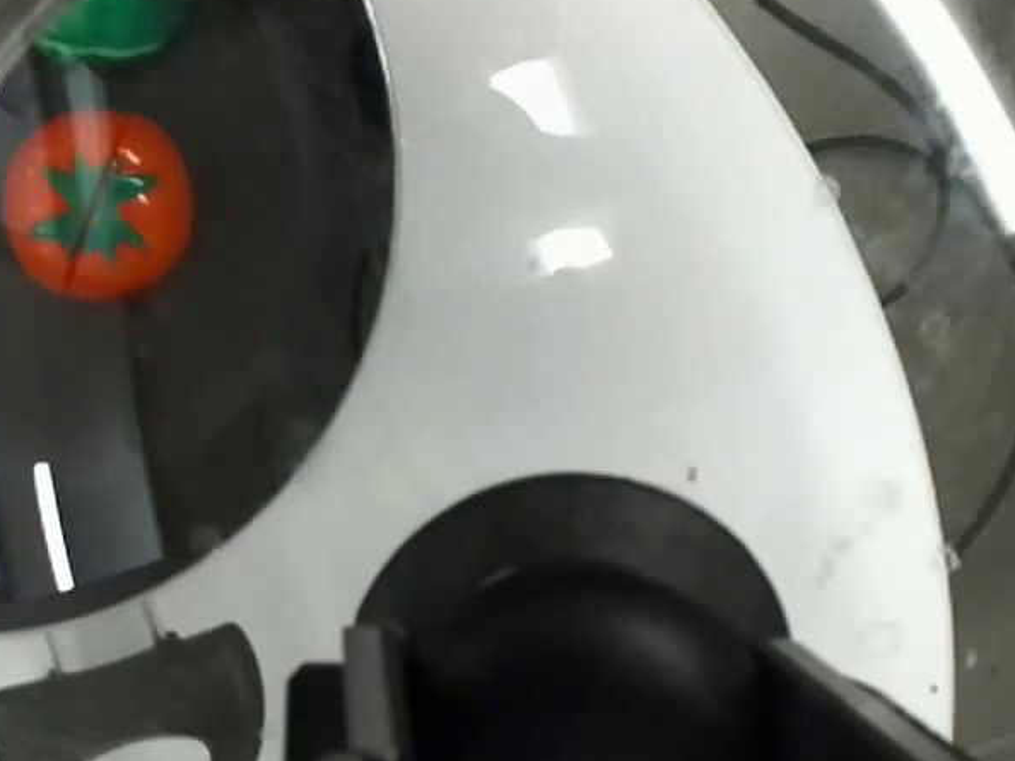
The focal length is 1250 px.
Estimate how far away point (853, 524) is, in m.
0.452
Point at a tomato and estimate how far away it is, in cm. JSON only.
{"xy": [96, 188], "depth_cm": 37.9}
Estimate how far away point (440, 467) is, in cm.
44.2
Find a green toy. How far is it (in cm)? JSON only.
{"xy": [118, 21], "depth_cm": 36.6}
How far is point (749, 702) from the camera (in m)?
0.154
